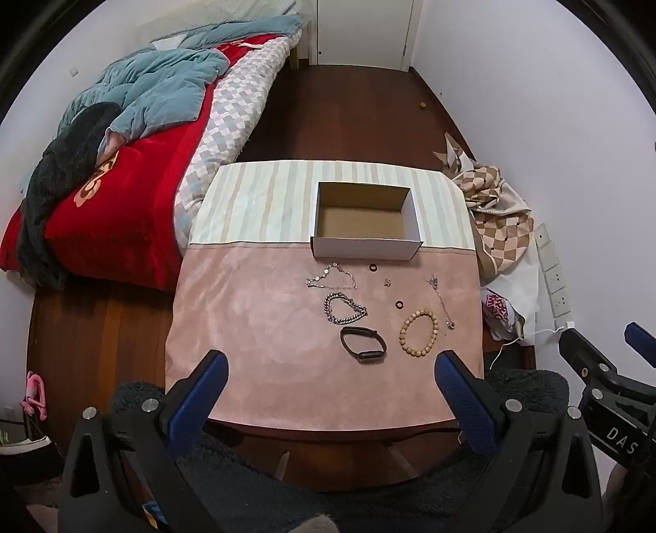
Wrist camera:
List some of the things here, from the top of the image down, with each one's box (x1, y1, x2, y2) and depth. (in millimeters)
1. brown checkered cloth: [433, 134, 534, 278]; 740 mm
2. open cardboard box: [311, 182, 423, 261]; 465 mm
3. silver chain bracelet: [324, 292, 368, 325]; 398 mm
4. black fitness band: [340, 326, 387, 364]; 363 mm

